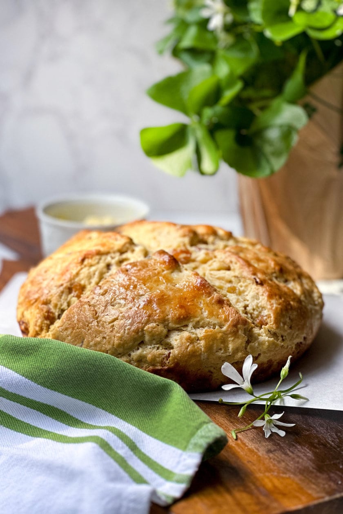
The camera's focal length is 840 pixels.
the round loaf of bread depth ... 0.503 metres.
depth order the white flower at (272,424) vs the green leaf at (178,88) - farther ... The green leaf.
the white ceramic bowl z-depth ... 0.791 metres.
direct distance the surface at (316,396)–the round loaf of bread at (174,301) ... 0.101 metres.
point-to-point distance the surface at (257,102)–the white flower at (272,424) ... 0.306 metres.
